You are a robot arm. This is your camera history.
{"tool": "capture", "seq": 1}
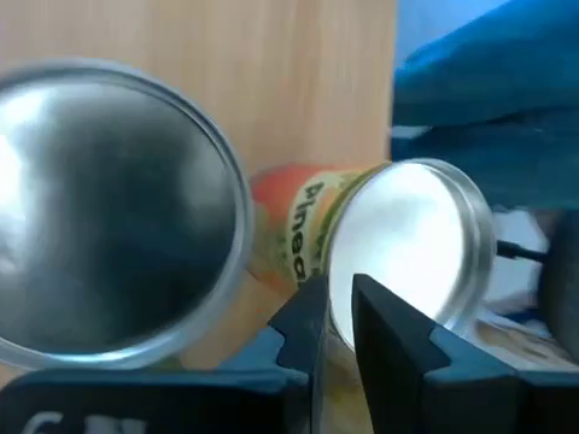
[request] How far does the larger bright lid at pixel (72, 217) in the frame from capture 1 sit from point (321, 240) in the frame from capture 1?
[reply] 6.6 centimetres
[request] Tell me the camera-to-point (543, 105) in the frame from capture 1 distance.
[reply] 62.6 centimetres
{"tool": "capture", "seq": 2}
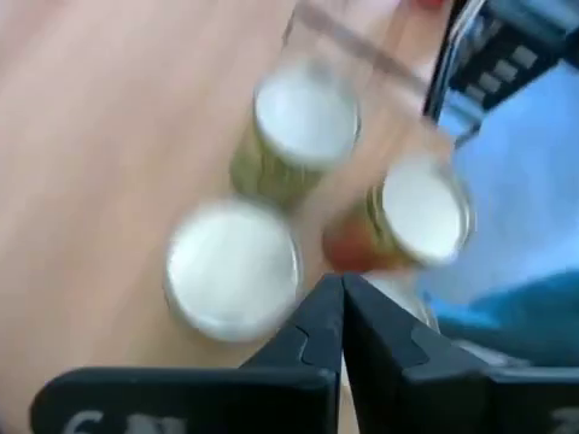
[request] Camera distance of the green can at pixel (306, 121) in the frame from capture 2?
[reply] 23.5 centimetres
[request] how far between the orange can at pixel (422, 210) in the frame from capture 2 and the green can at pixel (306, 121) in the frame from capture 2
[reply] 8.9 centimetres
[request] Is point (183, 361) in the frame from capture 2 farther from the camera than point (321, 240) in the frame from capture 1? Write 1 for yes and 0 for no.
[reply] 1
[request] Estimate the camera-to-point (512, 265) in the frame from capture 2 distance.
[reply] 157.9 centimetres
